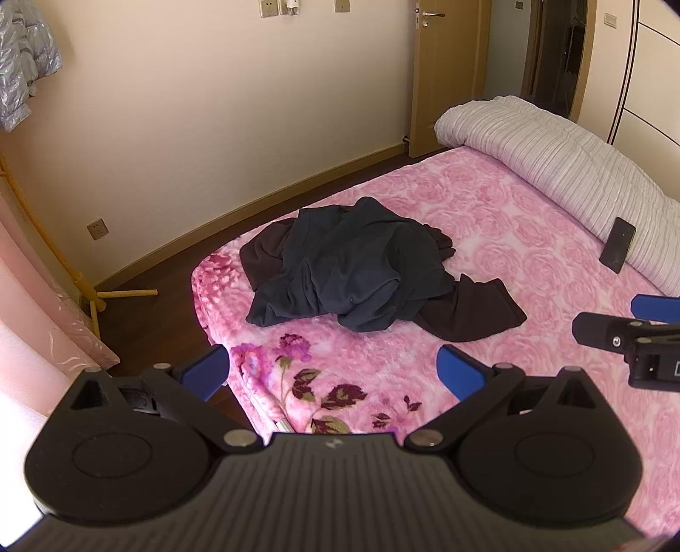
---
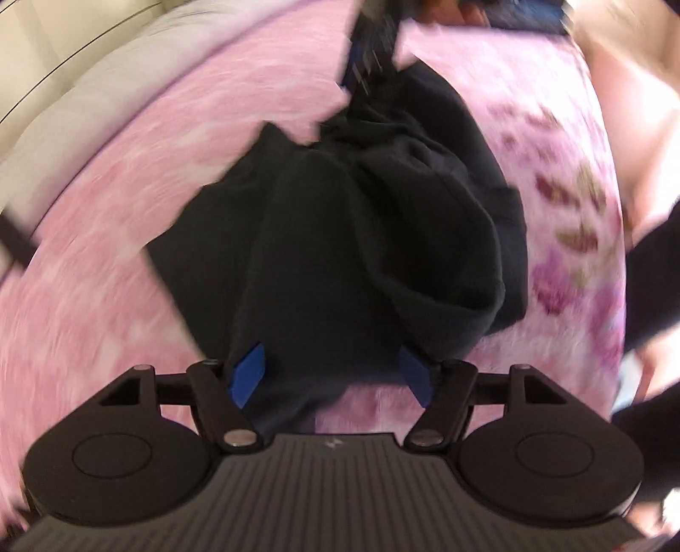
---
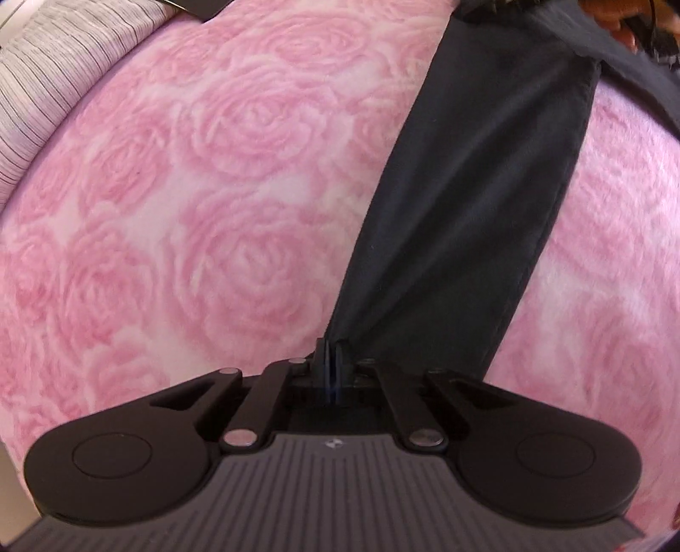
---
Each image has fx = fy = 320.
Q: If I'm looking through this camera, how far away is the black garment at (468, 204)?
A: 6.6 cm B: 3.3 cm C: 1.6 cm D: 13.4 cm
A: D
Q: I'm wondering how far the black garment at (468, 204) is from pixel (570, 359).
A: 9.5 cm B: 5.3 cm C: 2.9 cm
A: A
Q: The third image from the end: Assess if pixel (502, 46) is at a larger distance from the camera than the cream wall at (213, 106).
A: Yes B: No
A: A
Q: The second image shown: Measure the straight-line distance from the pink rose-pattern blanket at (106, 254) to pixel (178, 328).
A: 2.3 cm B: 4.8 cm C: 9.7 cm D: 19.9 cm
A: D
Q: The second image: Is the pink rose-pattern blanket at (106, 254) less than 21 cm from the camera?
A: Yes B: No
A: B
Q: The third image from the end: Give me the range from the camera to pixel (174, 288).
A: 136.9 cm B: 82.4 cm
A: A
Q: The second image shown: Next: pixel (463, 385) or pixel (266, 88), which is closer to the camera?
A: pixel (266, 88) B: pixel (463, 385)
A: B
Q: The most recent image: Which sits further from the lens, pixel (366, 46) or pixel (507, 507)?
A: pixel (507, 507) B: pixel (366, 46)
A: B
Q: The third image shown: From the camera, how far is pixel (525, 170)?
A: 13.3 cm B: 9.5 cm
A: A
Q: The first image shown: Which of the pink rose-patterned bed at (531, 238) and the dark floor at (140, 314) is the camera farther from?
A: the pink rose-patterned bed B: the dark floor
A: B
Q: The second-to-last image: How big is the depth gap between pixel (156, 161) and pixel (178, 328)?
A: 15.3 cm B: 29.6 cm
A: A
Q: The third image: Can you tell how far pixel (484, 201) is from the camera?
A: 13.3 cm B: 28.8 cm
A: A
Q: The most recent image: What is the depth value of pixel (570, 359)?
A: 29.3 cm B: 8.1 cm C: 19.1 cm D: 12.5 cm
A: D
